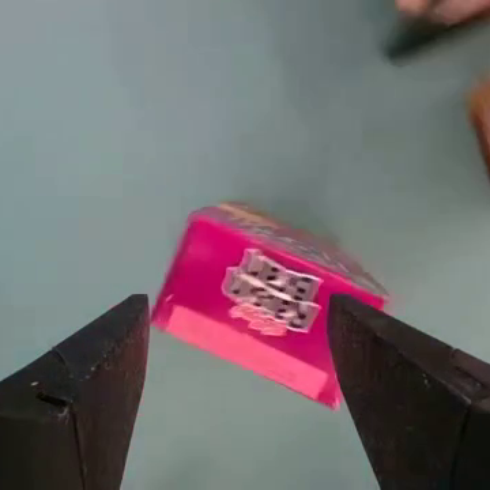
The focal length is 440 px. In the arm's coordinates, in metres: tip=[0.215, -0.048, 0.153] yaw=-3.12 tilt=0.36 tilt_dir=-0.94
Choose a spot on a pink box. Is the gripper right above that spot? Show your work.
Pink box: pixel (256, 274)
Spot straight below the gripper: (264, 297)
Offset right in the image ≈ -0.003 m
Offset up in the image ≈ 0.008 m
Image right, in the arm's axes = (cos(yaw), sin(yaw)) = (cos(-3.12), sin(-3.12)) = (-1.000, -0.022)
Image up, in the arm's axes = (-sin(yaw), cos(yaw)) = (0.022, -1.000)
Move = offset right × image right + offset up × image up = -0.003 × (-1.000, -0.022) + 0.008 × (0.022, -1.000) = (0.003, -0.008) m
Goal = tip + move = (0.215, -0.048) + (0.003, -0.008) = (0.218, -0.056) m
Length of the move = √(0.003² + (-0.008)²) = 0.009 m
Lined up (within 0.02 m)? 0.009 < 0.02, so yes
